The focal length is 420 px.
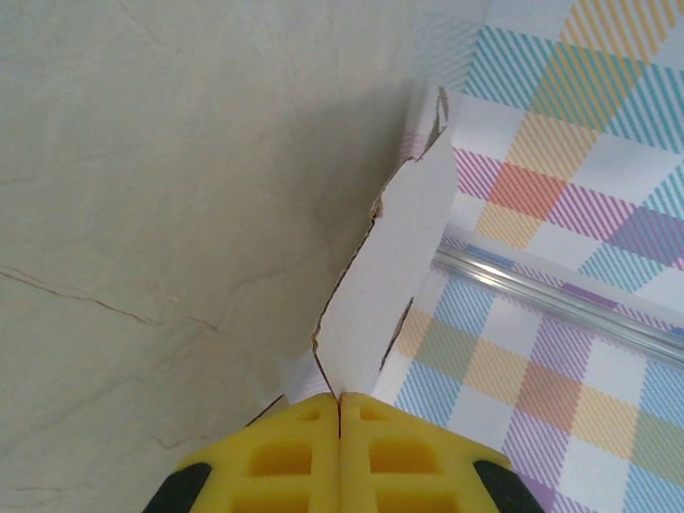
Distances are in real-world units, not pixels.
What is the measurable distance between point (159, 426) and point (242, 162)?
10.1cm

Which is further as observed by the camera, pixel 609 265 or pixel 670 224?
pixel 609 265

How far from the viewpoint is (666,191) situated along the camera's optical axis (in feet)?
1.641

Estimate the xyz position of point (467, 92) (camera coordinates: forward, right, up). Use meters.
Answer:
(0.516, 0.163, 0.204)

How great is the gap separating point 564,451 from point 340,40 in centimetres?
70.8

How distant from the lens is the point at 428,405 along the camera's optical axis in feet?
2.236

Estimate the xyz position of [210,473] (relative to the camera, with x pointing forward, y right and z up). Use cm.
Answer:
(6.0, -1.8, -3.1)

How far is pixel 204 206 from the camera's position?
0.125m

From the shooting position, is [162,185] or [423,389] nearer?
[162,185]

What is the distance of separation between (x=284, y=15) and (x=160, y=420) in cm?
14.3

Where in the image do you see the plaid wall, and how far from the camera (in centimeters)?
(556, 171), 55.0 centimeters

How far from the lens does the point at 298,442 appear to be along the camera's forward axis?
0.231 ft

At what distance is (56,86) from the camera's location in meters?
0.072

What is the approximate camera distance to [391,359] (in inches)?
28.36

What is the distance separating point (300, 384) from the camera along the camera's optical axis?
34.0 centimetres

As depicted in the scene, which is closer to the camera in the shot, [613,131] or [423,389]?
[613,131]

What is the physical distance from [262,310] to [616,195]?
1.742 ft

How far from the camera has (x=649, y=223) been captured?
0.548 metres
